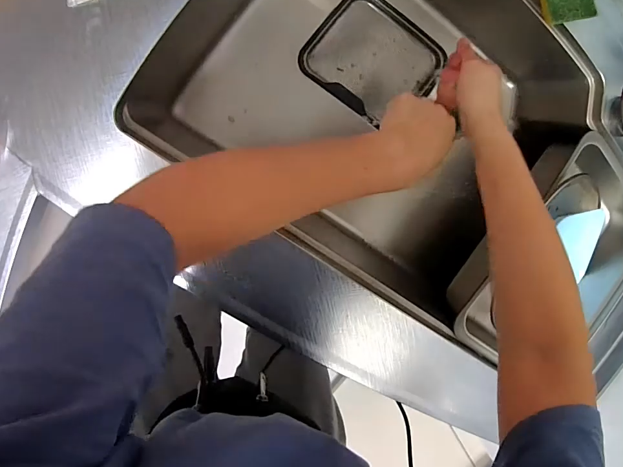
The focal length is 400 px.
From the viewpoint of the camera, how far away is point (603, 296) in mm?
506

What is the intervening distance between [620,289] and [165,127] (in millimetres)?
739

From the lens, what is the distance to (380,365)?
46.5cm

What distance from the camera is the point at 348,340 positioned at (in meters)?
0.46

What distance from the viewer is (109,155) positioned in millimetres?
356

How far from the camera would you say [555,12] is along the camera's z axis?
343 mm

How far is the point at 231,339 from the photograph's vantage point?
28.16 inches

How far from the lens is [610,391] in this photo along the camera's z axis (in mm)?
459

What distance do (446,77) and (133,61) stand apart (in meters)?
0.33

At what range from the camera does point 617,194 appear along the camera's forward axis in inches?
21.50

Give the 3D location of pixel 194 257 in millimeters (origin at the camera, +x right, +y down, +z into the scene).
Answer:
(-72, 14, 240)

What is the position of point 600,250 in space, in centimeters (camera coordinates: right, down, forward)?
(50.1, 2.3, 55.8)

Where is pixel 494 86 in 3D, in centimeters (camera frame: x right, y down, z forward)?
(18.7, -15.5, 36.3)

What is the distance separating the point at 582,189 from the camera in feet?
1.56
